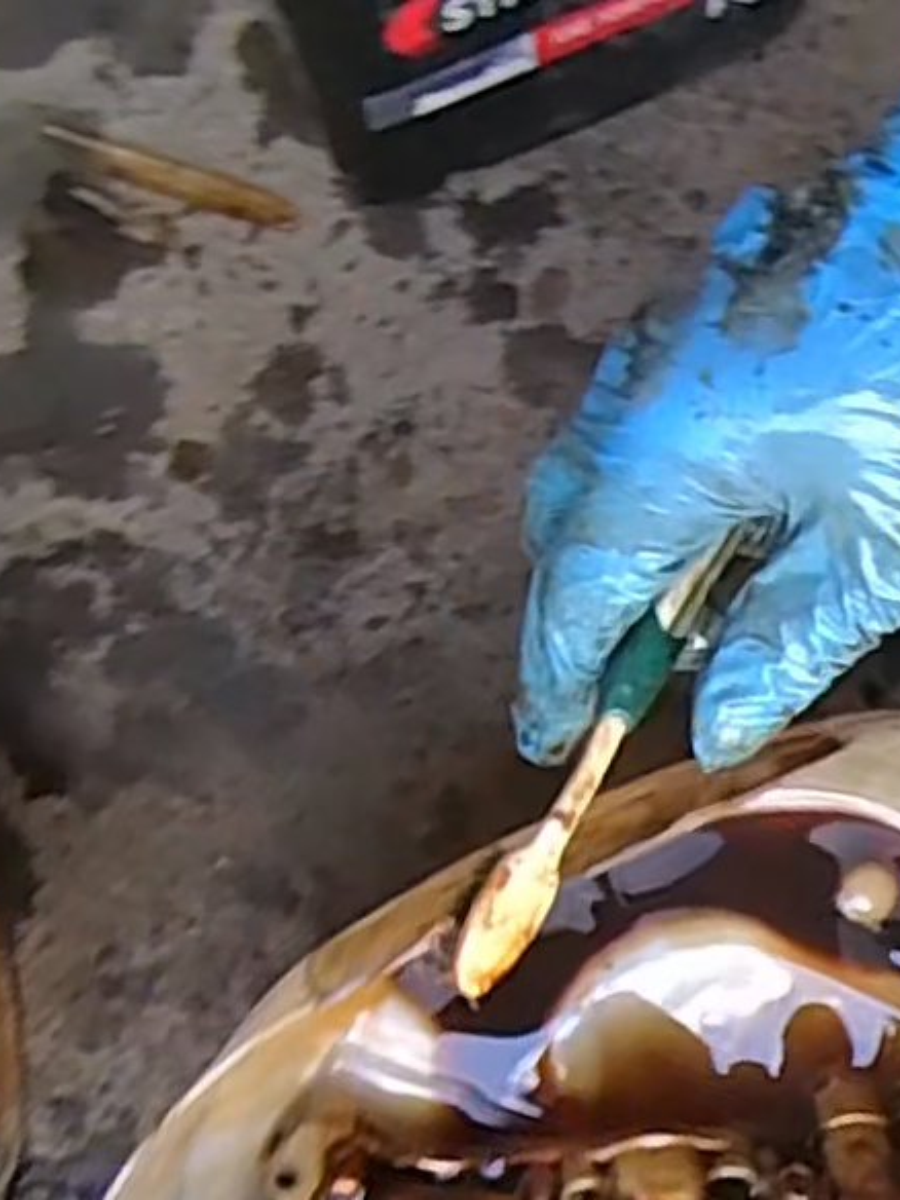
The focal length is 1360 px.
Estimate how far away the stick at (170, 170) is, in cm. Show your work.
Edges: (45, 135), (298, 212)
Real size ≈ 10.6 cm
Apparent size = √((298 - 45)² + (212 - 135)²) = 264 px
Depth = focal length × real size / apparent size = 1360 × 10.6 / 264 = 54.6 cm
